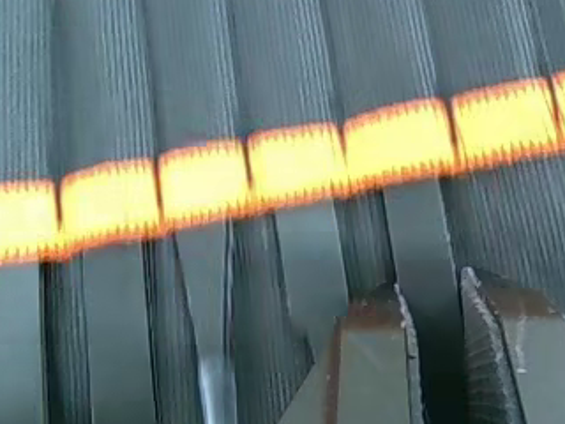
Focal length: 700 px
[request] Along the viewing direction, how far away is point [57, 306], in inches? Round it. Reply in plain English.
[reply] It's about 4 inches away.
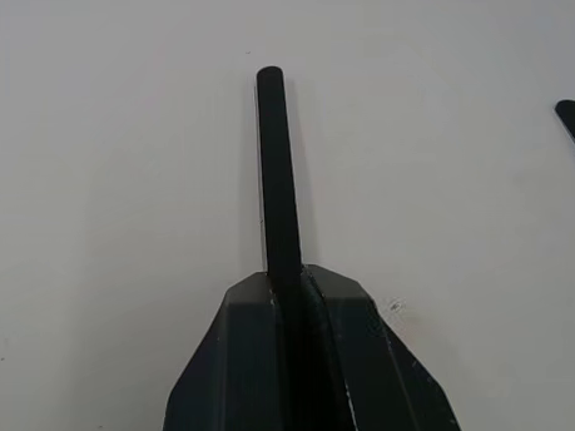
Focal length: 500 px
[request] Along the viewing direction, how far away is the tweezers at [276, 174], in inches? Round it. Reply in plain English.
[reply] It's about 5 inches away.
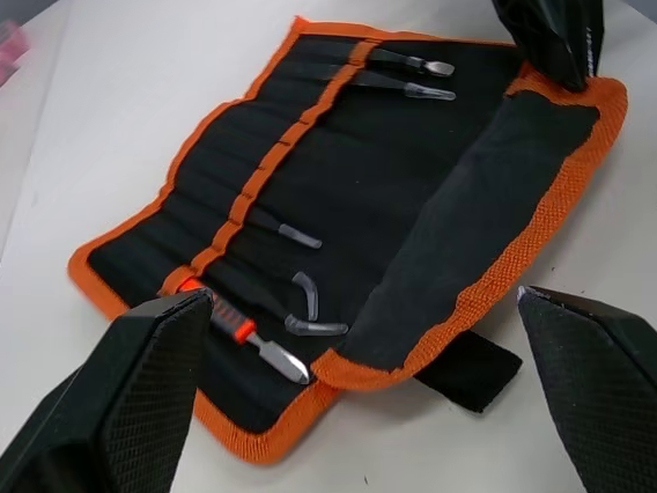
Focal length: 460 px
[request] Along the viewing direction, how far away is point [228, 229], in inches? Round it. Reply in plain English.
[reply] It's about 9 inches away.
